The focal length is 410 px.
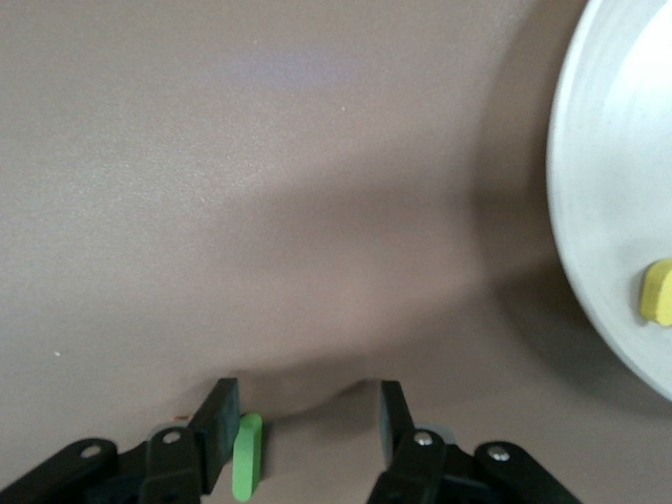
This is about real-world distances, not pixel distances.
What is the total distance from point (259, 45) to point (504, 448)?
147 millimetres

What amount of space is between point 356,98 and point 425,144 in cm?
3.0

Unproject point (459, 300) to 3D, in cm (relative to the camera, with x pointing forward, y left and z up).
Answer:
(15.6, -4.6, -1.8)

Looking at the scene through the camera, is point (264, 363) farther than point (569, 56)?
Yes

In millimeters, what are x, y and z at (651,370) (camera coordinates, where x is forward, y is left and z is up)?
(136, -106, -39)

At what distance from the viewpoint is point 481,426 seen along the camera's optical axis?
0.543 ft

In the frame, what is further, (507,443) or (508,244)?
(508,244)

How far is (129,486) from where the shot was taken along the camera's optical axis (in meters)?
0.10

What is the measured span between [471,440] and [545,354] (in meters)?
0.05

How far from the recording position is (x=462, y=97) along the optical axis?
0.14 metres

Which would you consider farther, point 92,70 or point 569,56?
point 92,70

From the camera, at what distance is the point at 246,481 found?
0.525ft

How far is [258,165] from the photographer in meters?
0.15

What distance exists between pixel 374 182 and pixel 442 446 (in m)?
0.09

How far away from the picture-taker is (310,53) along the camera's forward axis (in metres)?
0.14

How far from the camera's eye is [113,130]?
5.70 inches

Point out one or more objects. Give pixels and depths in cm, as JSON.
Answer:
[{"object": "beige plate", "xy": [610, 210], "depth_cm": 14.6}, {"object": "yellow letter", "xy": [656, 291], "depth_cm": 14.6}]

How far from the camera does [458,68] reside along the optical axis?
143 mm
